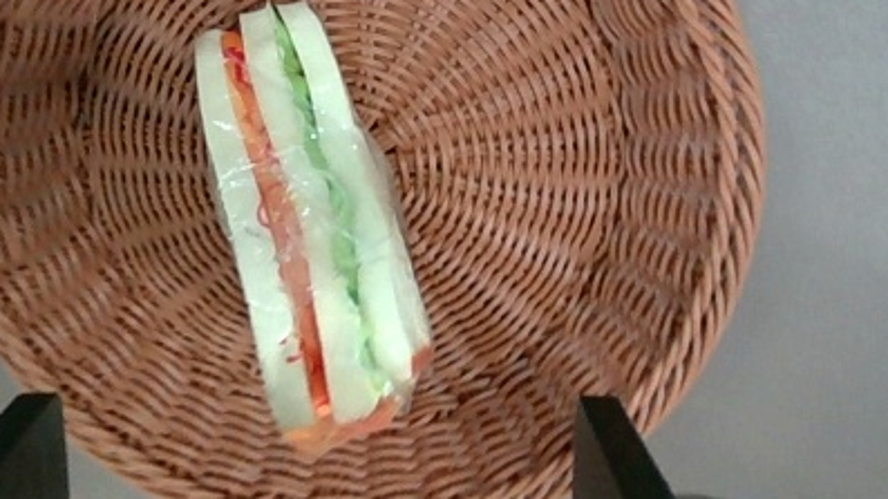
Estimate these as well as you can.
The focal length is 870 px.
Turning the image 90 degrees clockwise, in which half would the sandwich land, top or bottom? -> Top.
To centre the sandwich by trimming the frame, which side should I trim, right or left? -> Right.
